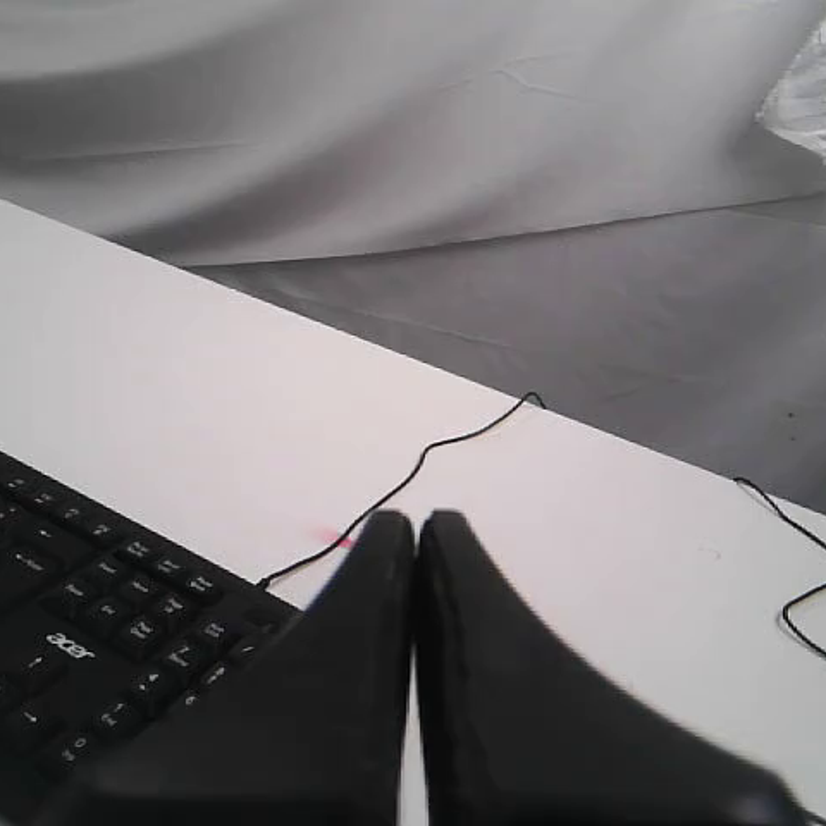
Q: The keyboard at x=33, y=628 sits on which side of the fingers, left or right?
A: Left for the keyboard.
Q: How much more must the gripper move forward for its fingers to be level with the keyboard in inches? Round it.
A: Close to 8 in.
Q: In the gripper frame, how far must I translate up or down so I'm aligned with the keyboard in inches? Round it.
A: Jog 6 in down.
